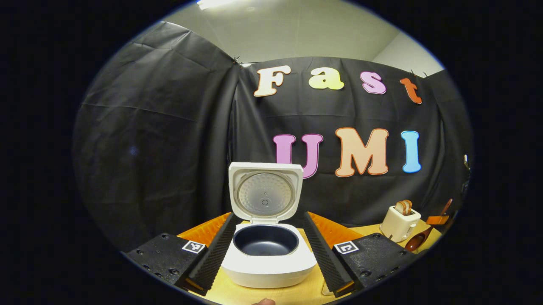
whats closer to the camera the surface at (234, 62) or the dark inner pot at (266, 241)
The dark inner pot at (266, 241).
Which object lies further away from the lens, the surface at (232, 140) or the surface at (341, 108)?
The surface at (232, 140).
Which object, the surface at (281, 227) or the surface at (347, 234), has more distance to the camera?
The surface at (281, 227).
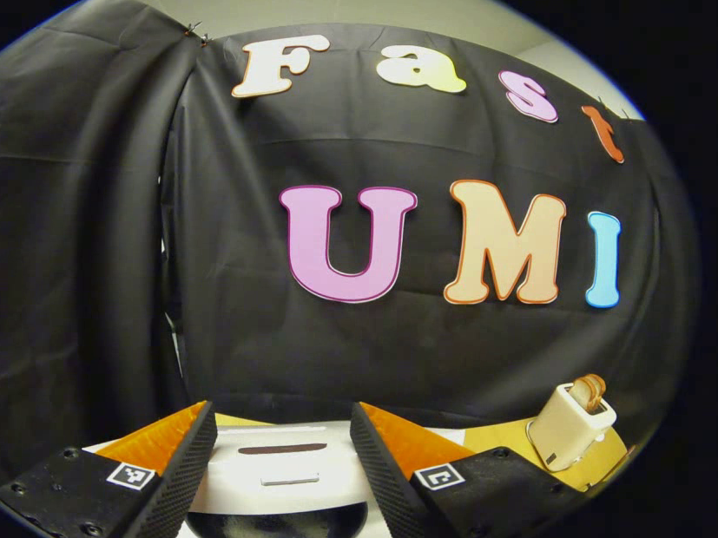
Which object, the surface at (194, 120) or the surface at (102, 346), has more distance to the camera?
The surface at (194, 120).
